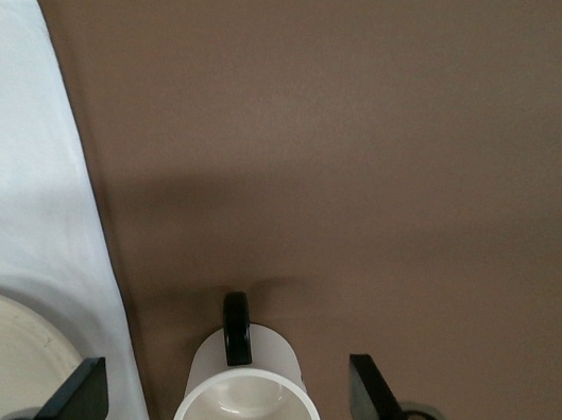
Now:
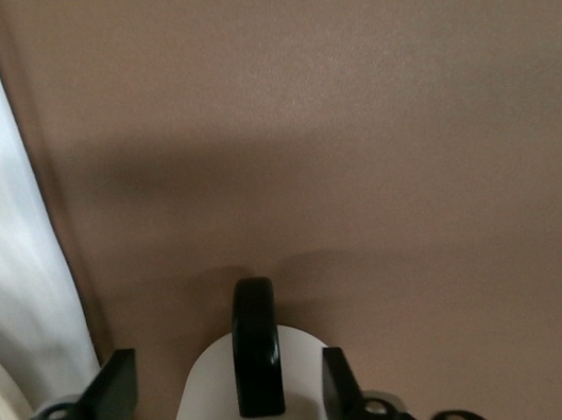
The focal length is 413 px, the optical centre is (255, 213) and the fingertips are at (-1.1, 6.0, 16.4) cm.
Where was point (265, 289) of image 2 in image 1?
[242, 297]
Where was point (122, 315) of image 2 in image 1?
[149, 317]
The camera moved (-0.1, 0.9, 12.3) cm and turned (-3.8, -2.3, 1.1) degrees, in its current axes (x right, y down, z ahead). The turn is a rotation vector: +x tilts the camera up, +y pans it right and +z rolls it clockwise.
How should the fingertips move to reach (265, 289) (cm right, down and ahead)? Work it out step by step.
Match in image 1: (242, 297)
Lens distortion: small
With the camera's turn undone = (242, 297) rotated by (3.8, 2.3, -1.1) degrees = (260, 269)
Shift in y = 269 - 289 = -20 px
Pixels from centre = 269 - 213 = 56 px
Depth = (focal length * move down - pixels from centre * move ahead) / shift = (413 * 0.9 - 56 * 12.3) / (-20) = (371.7 - 688.8) / (-20) = -317.1 / (-20) = 15.9 cm
Right of the camera = (x - centre x) * depth / focal length = (265 - 255) * 15.9 / 413 = 0.4 cm
Down from the camera = (y - centre y) * depth / focal length = (289 - 213) * 15.9 / 413 = 2.9 cm
Offset = (right, down, depth) - fingertips = (0.4, 2.9, 15.9) - (-1.1, 6.0, 16.4) = (1.5, -3.1, -0.5) cm
Between the fingers? no
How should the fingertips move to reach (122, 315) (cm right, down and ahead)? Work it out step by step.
Match in image 1: (149, 317)
Lens distortion: small
With the camera's turn undone = (149, 317) rotated by (3.8, 2.3, -1.1) degrees = (170, 289)
Shift in x = 170 - 122 = 48 px
Pixels from centre = 170 - 255 = -85 px
Depth = (focal length * move right - pixels from centre * move ahead) / shift = (413 * (-0.1) - (-85) * 12.3) / 48 = (-41.3 - (-1045.5)) / 48 = 1004.2 / 48 = 20.9 cm
Right of the camera = (x - centre x) * depth / focal length = (122 - 255) * 20.9 / 413 = -6.7 cm
Down from the camera = (y - centre y) * depth / focal length = (315 - 213) * 20.9 / 413 = 5.2 cm
Offset = (right, down, depth) - fingertips = (-6.7, 5.2, 20.9) - (-1.1, 6.0, 16.4) = (-5.6, -0.8, 4.5) cm
Between the fingers? no
